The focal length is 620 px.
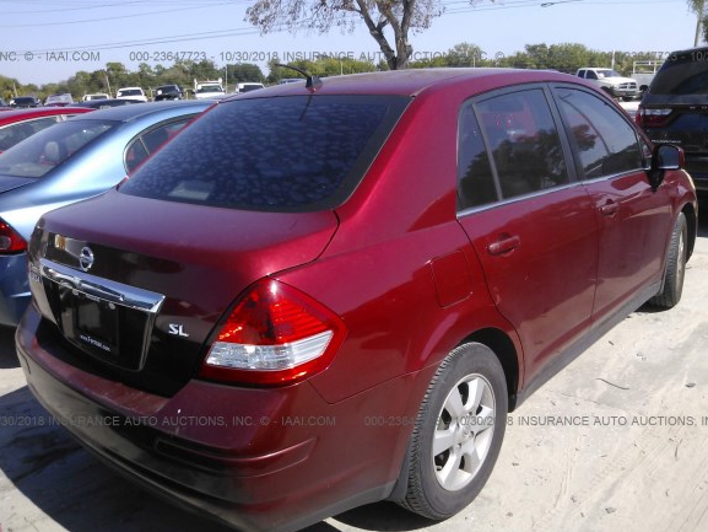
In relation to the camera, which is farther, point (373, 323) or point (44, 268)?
point (44, 268)

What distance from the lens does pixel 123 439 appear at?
2029 millimetres

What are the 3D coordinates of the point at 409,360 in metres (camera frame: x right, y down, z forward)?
(0.19, 0.32, 2.09)

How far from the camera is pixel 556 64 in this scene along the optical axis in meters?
46.9

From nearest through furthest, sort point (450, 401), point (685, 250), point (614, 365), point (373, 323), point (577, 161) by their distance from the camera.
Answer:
point (373, 323), point (450, 401), point (577, 161), point (614, 365), point (685, 250)

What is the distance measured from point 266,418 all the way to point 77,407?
862mm

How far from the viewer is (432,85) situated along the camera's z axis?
2560mm

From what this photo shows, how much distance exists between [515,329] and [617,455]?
88 centimetres

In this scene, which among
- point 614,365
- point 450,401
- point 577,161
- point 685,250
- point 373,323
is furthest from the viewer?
point 685,250

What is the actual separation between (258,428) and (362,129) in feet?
3.95

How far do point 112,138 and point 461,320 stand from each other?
3141 mm

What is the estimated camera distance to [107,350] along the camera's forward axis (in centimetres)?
215

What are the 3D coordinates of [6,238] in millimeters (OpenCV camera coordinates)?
(-2070, -161, 3731)

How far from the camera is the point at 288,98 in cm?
287

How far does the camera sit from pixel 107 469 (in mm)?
2925

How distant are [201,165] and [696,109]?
5.53 m

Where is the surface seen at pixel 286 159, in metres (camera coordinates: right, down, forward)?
(-0.26, -0.41, 2.39)

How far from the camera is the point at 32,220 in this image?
12.4 ft

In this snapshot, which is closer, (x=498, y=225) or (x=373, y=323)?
(x=373, y=323)

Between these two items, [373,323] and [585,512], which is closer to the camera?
[373,323]

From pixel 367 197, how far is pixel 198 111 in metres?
3.46

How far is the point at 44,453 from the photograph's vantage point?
3.08 meters

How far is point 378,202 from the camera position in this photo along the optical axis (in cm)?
212
